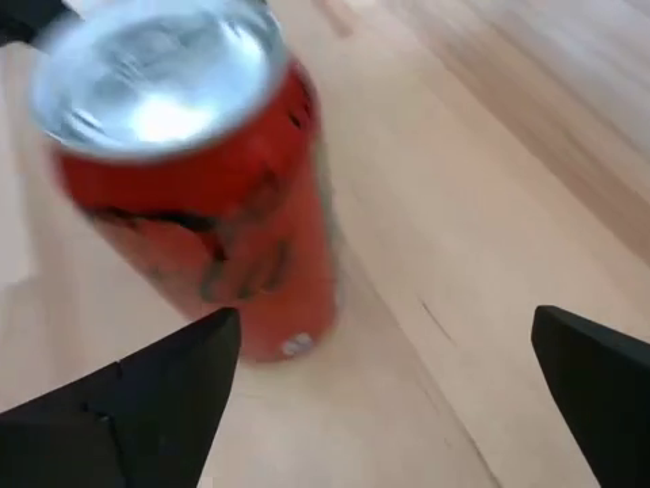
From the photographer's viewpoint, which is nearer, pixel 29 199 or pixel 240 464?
pixel 240 464

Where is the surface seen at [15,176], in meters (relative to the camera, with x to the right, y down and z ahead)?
(-0.172, -0.037, 0.255)

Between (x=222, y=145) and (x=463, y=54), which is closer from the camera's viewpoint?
(x=222, y=145)

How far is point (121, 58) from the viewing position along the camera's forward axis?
0.10 meters

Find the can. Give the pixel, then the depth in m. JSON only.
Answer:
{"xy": [191, 190], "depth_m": 0.098}

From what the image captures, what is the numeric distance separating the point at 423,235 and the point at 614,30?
0.672ft

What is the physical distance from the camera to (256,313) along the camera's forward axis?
0.14 meters

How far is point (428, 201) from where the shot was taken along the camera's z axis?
0.715 ft

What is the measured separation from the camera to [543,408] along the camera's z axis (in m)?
0.16

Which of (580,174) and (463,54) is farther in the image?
(463,54)

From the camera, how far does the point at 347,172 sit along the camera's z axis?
0.23m

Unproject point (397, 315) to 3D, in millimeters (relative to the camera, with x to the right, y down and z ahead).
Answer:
(31, 31, 189)

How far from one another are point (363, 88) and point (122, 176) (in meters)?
0.20

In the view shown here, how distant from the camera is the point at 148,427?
0.226ft

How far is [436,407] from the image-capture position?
0.17 metres

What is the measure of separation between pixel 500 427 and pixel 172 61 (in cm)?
16.0

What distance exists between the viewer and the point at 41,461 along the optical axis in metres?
0.05

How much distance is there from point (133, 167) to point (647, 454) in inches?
4.28
